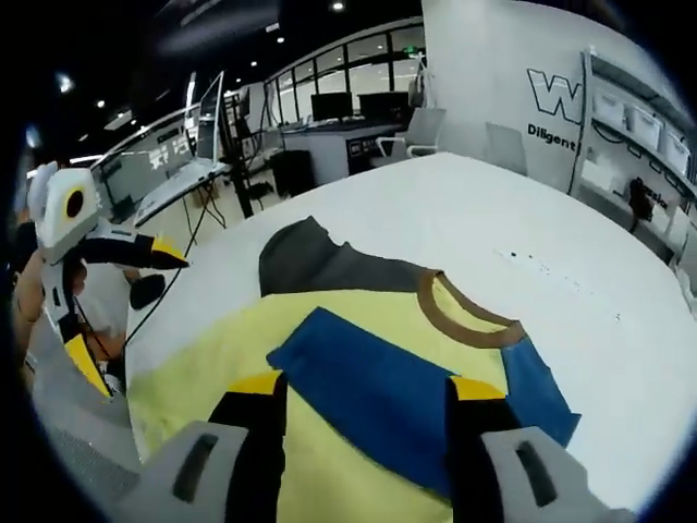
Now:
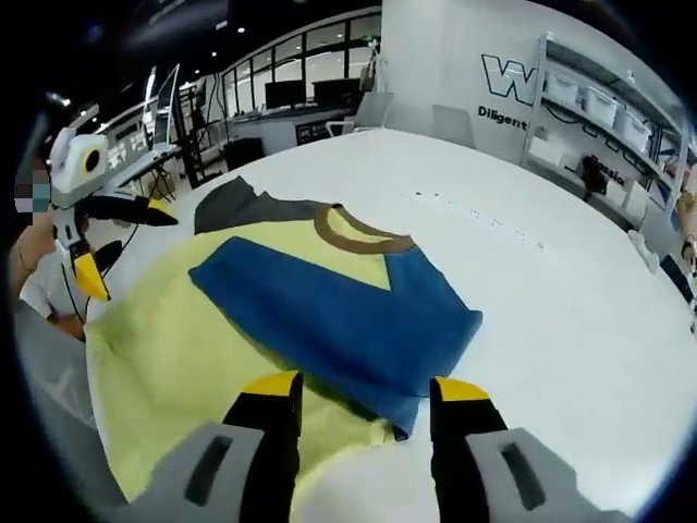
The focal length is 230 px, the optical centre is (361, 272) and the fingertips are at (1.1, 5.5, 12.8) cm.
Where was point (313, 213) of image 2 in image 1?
[414, 283]
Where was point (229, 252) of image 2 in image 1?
[317, 332]
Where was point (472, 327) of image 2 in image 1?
[570, 431]
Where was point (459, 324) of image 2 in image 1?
[563, 428]
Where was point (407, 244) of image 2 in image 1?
[519, 333]
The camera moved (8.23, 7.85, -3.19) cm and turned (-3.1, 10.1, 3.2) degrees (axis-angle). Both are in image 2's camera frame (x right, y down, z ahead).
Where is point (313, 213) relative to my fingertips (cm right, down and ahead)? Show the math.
Same point in image 1: (414, 283)
Lens distortion: small
Corrected for the turn = (414, 283) rotated by (3.1, -10.1, -3.2) degrees = (373, 269)
Disparity in x = 373 - 313 = 60 px
Pixels from centre = 373 - 361 = 12 px
Depth = (focal length * move right - pixels from centre * move ahead) / disparity = (230 * 8.23 - 12 * (-3.19)) / 60 = (1892.9 - (-38.28)) / 60 = 1931.18 / 60 = 32.2 cm
Right of the camera ~ -7.1 cm
Down from the camera ~ -8.7 cm
From the fingertips = (right, down, depth) - fingertips = (-7.1, -8.7, 32.2) - (1.1, 5.5, 12.8) = (-8.2, -14.2, 19.4) cm
If I closed now, would that point be between the fingertips? no
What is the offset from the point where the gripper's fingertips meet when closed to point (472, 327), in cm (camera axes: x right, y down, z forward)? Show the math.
Same point in image 1: (570, 431)
Lens distortion: too large to triangulate
Depth ~ 16.8 cm
Right of the camera ~ 9.0 cm
Down from the camera ~ 4.5 cm
From the fingertips = (right, down, depth) - fingertips = (9.0, 4.5, 16.8) - (1.1, 5.5, 12.8) = (7.9, -1.0, 4.0) cm
If I closed now, would that point be between the fingertips? no
